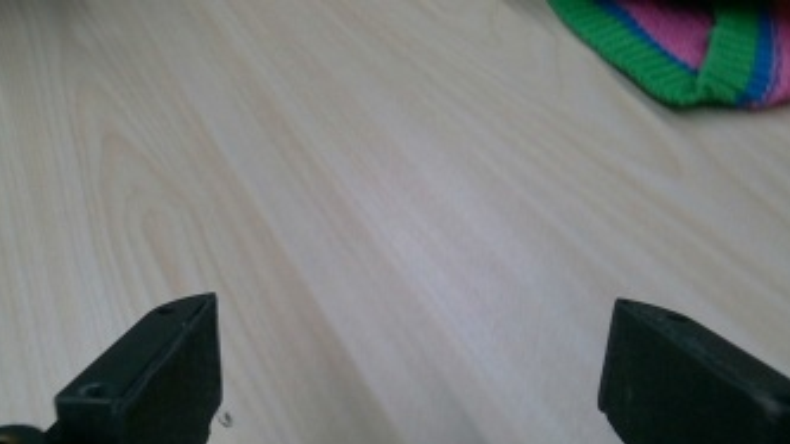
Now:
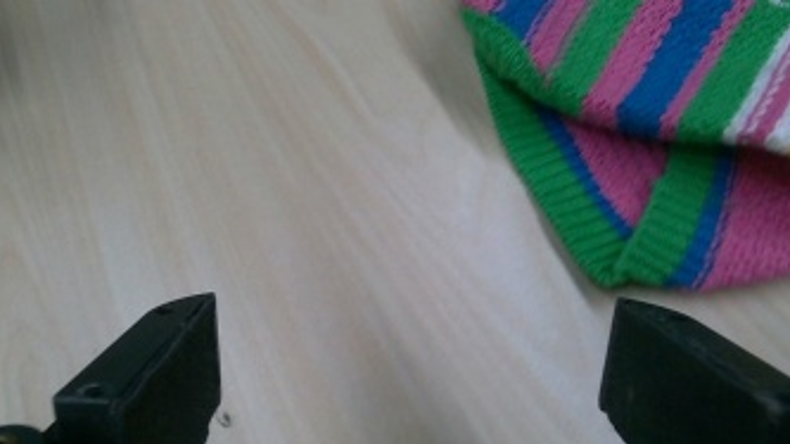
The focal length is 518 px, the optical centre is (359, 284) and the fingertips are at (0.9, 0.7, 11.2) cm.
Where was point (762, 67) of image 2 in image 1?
out of view
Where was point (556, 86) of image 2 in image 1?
out of view
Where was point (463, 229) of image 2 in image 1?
[545, 84]
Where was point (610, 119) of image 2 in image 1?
out of view
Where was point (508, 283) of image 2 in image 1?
[597, 120]
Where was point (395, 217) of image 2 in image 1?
[482, 81]
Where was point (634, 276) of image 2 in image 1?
[712, 93]
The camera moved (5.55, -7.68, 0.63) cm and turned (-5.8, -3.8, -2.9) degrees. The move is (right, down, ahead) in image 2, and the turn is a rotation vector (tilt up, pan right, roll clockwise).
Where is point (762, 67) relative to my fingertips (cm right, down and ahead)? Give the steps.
In image 1: out of view, so can't triangulate
Depth ≈ 16.3 cm
Right of the camera = (x - centre x) × depth / focal length = (762 - 359) × 16.3 / 518 = 12.7 cm
Down from the camera = (y - centre y) × depth / focal length = (67 - 284) × 16.3 / 518 = -6.8 cm
Offset = (right, down, depth) - fingertips = (12.7, -6.8, 16.3) - (0.9, 0.7, 11.2) = (11.8, -7.5, 5.1) cm
Between the fingers? no
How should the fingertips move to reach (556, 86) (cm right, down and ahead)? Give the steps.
In image 1: out of view, so can't triangulate
Depth ≈ 17.7 cm
Right of the camera = (x - centre x) × depth / focal length = (556 - 359) × 17.7 / 518 = 6.7 cm
Down from the camera = (y - centre y) × depth / focal length = (86 - 284) × 17.7 / 518 = -6.8 cm
Offset = (right, down, depth) - fingertips = (6.7, -6.8, 17.7) - (0.9, 0.7, 11.2) = (5.8, -7.5, 6.5) cm
Between the fingers? no
